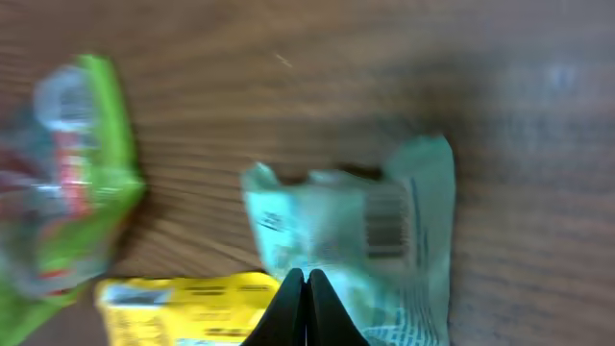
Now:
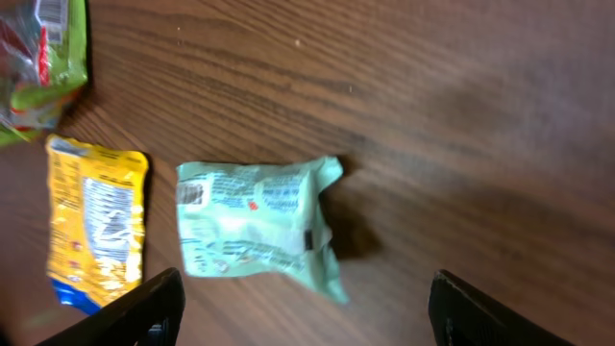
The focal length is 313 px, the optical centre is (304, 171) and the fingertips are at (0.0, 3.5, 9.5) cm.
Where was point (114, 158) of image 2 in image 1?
[219, 293]
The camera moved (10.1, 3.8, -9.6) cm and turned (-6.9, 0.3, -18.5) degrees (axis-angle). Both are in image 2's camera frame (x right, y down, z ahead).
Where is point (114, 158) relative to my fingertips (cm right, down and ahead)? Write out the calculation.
Same point in image 1: (219, 293)
Lens distortion: small
With the camera's turn undone = (219, 293) rotated by (6.9, -0.3, 18.5) degrees = (193, 220)
Parallax in x = 193 - 114 = 79 px
Pixels from centre = 193 - 304 = -111 px
Depth = (focal length * move right - pixels from centre * move ahead) / parallax = (313 * 10.1 - (-111) * (-9.6)) / 79 = (3161.3 - 1065.6) / 79 = 2095.7 / 79 = 26.5 cm
Right of the camera ≈ -16.3 cm
Down from the camera ≈ -1.2 cm
Offset = (right, down, depth) - fingertips = (-16.3, -1.2, 26.5) - (0.0, 3.5, 9.5) = (-16.3, -4.7, 17.0) cm
Between the fingers? no
